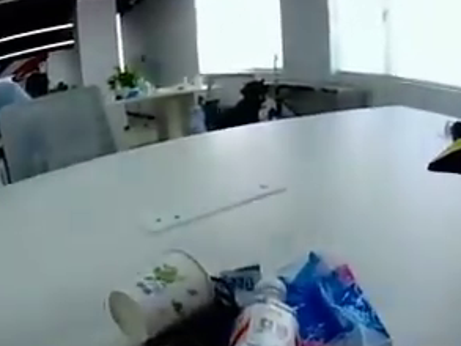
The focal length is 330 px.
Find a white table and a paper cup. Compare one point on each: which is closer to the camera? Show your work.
White table: pixel (350, 192), depth ~ 62.7 cm
Paper cup: pixel (158, 296), depth ~ 27.3 cm
Depths: 27.3 < 62.7
Closer: paper cup
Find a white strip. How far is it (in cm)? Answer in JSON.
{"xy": [217, 203], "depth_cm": 61.4}
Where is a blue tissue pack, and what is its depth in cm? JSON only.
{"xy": [331, 315], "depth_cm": 28.5}
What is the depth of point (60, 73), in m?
5.082
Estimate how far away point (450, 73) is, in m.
1.865
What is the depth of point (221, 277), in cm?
37.8
